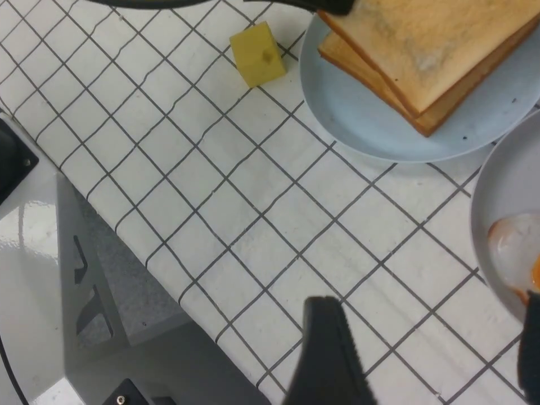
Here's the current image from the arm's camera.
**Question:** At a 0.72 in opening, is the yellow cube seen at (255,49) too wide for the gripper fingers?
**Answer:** Yes

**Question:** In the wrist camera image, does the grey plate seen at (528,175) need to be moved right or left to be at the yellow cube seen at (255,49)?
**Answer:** Left

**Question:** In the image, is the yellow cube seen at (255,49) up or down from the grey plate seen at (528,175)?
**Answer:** Up

